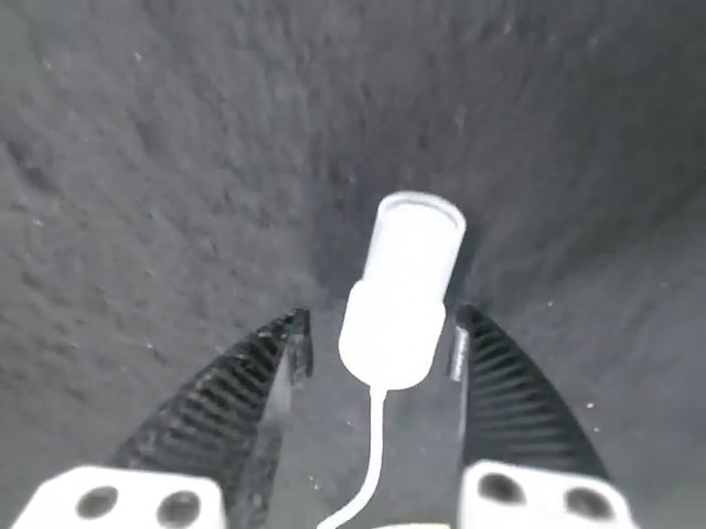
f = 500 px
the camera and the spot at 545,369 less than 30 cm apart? Yes
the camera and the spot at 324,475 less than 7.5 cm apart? No
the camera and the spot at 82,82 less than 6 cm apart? No
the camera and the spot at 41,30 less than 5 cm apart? No
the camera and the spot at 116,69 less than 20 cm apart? Yes
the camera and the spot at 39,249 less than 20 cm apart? Yes
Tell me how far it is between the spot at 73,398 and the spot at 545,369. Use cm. Around 14.6 cm
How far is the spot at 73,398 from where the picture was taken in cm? Around 15.8 cm
